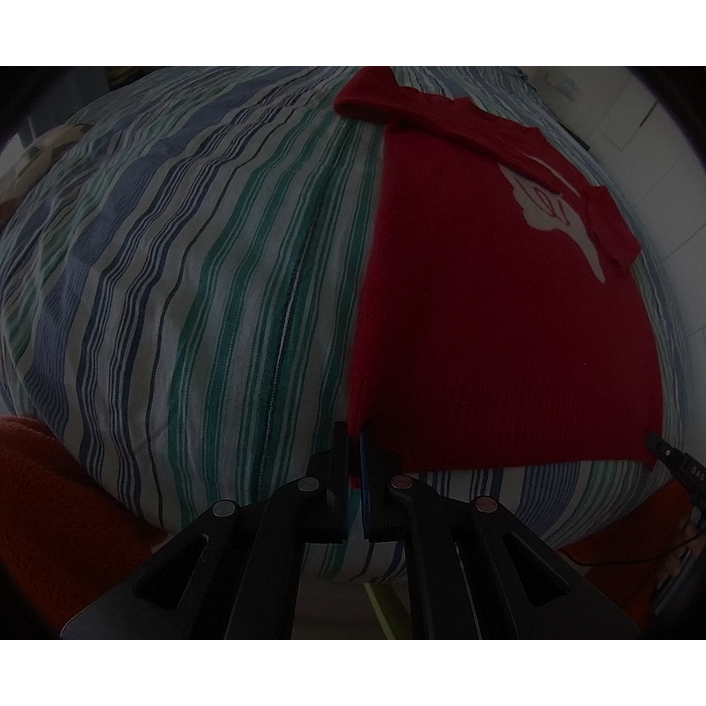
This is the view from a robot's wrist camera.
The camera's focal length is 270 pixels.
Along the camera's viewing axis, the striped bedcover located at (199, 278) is twelve centimetres out.
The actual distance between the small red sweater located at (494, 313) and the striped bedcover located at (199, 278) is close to sixteen centimetres.
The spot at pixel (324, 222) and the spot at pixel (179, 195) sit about ten centimetres from each other.
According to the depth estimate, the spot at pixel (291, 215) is fourteen centimetres from the camera.
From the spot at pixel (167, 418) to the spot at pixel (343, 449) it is eight centimetres.
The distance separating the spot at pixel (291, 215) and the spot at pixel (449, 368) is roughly twelve centimetres.
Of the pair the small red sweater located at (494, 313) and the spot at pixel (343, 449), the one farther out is the small red sweater located at (494, 313).
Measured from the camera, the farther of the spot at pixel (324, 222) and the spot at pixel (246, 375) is the spot at pixel (324, 222).
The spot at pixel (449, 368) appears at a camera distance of twelve centimetres.
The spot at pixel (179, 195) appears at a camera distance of thirteen centimetres.
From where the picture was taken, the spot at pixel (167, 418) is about ten centimetres away.
